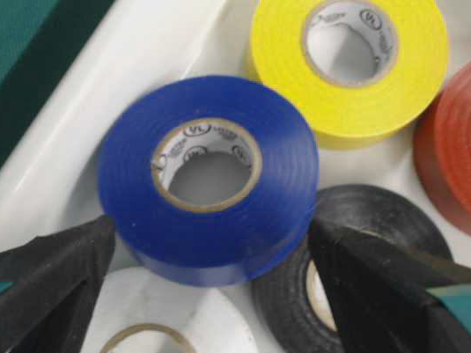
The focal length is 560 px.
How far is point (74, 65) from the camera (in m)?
0.17
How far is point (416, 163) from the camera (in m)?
0.22
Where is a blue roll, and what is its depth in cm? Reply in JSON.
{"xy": [225, 242], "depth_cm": 17.0}
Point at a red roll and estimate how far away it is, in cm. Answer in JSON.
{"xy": [450, 149], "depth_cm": 20.2}
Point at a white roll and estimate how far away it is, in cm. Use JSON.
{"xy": [163, 338], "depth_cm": 20.7}
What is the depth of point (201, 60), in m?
0.22
